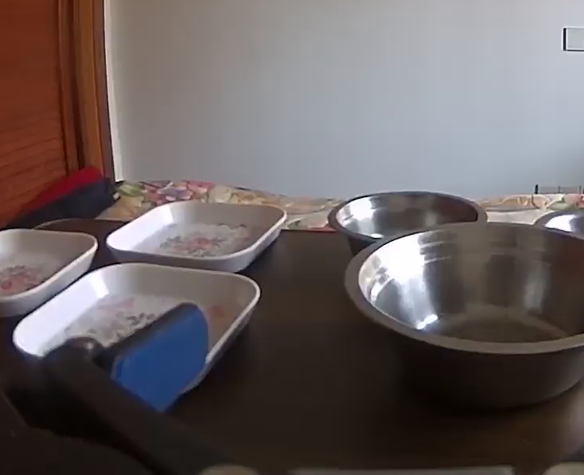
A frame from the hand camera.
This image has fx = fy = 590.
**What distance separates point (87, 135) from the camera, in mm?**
1395

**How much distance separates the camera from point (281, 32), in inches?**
86.3

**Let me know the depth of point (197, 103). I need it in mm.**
2378

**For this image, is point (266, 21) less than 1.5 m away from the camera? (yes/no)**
No.

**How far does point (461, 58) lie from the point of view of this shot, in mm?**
2046

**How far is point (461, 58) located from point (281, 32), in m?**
0.708

